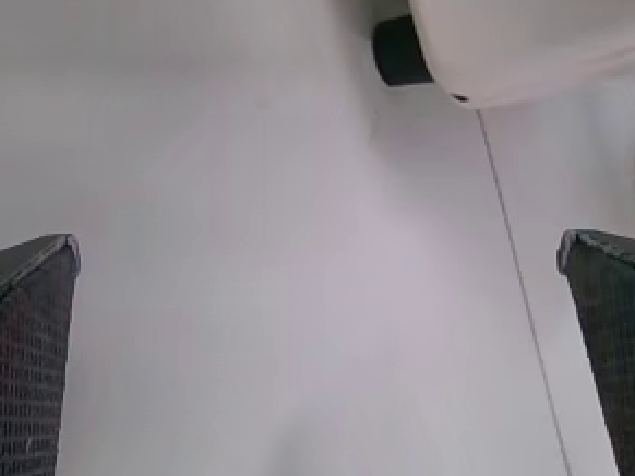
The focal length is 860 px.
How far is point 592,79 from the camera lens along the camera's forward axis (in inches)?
7.96

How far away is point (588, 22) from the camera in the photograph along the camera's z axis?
18.7cm

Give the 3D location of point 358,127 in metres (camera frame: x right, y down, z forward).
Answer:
(0.010, -0.028, 0.218)

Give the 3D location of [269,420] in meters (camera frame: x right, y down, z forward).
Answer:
(-0.009, 0.034, 0.163)

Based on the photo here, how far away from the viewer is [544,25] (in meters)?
0.188

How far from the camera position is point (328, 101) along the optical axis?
0.209 meters

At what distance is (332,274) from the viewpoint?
0.195 meters

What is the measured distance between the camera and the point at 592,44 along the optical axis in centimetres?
18.9

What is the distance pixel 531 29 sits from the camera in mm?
189

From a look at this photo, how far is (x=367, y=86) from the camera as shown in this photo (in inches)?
8.88

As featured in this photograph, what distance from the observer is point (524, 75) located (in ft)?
0.641

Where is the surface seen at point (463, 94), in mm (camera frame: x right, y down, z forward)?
(32, -32, 198)
